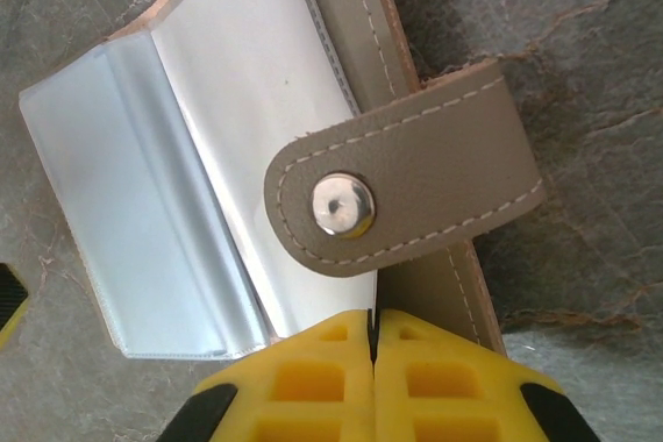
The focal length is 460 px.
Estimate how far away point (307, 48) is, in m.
0.089
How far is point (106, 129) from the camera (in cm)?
13.0
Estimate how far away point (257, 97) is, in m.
0.101
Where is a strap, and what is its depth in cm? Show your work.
Pixel: (443, 156)
Edges: (371, 111), (431, 252)
Size in the image = √((431 − 371)² + (252 − 111)²) = 153 px
True size ≈ 2.3 cm
Depth = focal length × true size ÷ size in the image = 460 × 2.3 ÷ 153 = 6.9 cm
